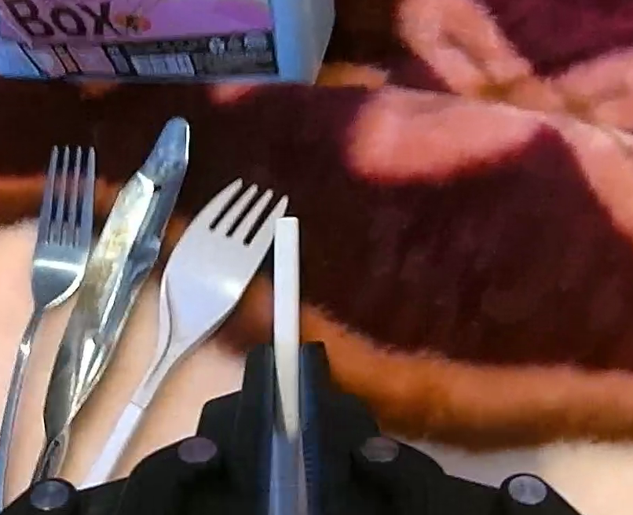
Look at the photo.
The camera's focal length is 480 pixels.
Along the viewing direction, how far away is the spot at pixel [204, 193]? 6.2 inches
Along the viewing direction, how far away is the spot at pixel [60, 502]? 2.4 inches
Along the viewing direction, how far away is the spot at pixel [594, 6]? 7.4 inches
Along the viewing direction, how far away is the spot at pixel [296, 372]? 4.6 inches
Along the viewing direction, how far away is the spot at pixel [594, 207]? 5.6 inches
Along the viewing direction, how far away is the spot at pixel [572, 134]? 6.0 inches
